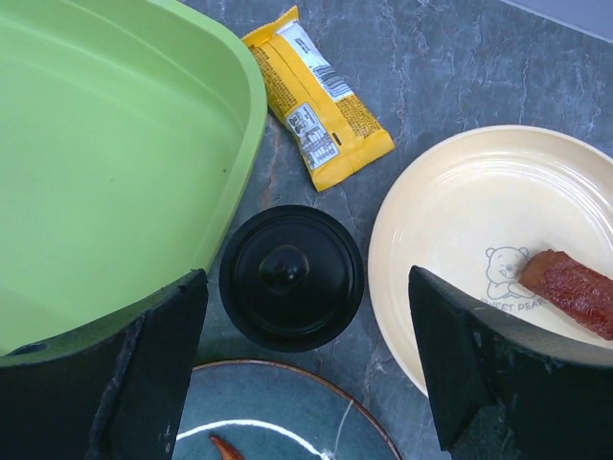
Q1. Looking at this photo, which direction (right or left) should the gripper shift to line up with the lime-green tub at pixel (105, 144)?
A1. left

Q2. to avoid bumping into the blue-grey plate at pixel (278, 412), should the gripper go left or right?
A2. right

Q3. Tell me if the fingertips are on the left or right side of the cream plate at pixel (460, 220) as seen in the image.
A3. left

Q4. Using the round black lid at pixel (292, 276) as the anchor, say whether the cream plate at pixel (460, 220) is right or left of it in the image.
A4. right

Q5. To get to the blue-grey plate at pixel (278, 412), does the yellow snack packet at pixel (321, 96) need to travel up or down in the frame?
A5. down

